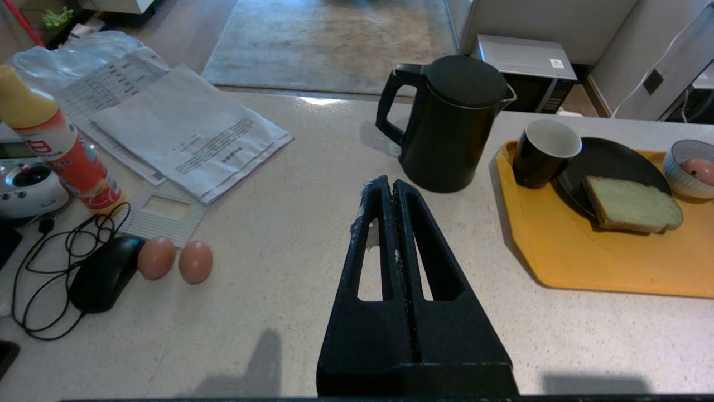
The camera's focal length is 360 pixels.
Depth to pixel 30,71, please. Answer in m.
About 0.650 meters.
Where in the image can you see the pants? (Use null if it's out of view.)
null
Estimate depth: the mug. Answer in m. (Use null if it's out of view.)
About 0.576 meters.
Is a kettle visible?
Yes.
What's the camera depth reading for pixel 22,41 in m?
About 1.954 meters.
